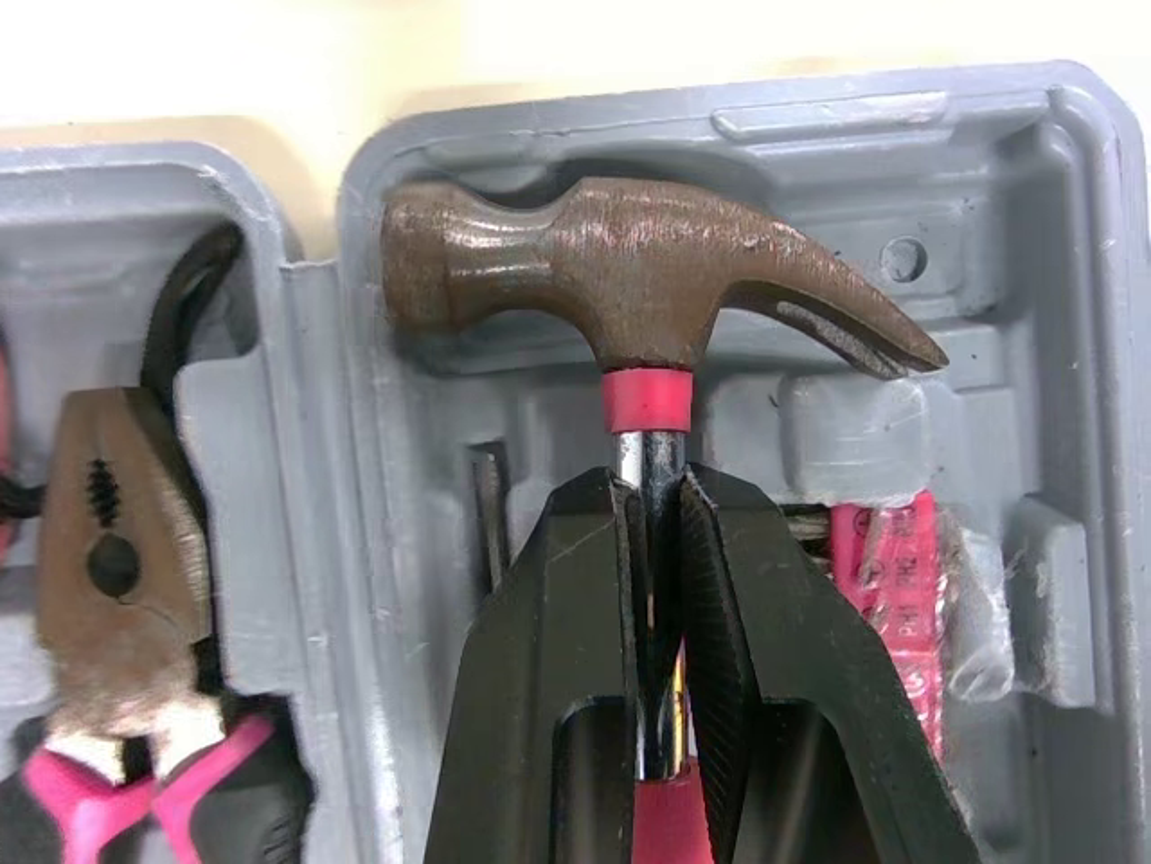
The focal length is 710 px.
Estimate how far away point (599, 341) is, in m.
0.10
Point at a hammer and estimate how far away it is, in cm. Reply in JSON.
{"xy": [637, 261], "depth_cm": 9.3}
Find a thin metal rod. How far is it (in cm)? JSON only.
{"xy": [650, 458], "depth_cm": 9.6}
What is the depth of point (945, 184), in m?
0.12
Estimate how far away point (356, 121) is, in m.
0.12
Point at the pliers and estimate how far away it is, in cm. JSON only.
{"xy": [121, 567], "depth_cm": 10.7}
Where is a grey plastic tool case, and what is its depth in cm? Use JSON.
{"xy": [330, 427], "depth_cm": 10.7}
